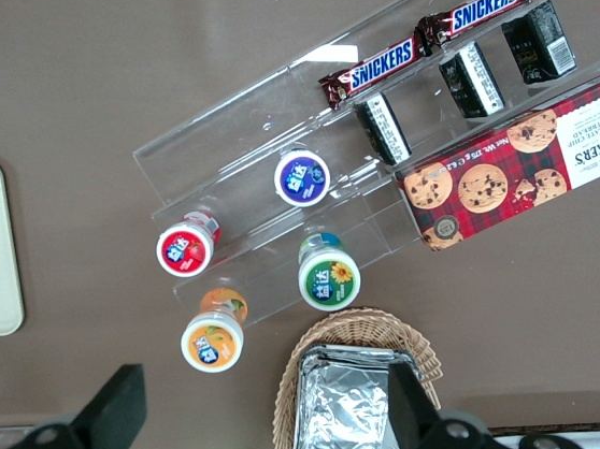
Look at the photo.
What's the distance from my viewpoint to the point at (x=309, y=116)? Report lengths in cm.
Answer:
around 55.6 cm
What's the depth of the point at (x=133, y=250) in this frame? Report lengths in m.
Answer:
around 0.593 m
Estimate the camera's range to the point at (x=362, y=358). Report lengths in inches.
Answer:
around 22.8 in
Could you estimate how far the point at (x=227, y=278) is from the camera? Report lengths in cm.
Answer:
around 57.2 cm
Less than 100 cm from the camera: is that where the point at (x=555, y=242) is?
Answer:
yes
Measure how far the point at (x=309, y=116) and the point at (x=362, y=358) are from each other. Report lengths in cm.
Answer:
around 33.2 cm
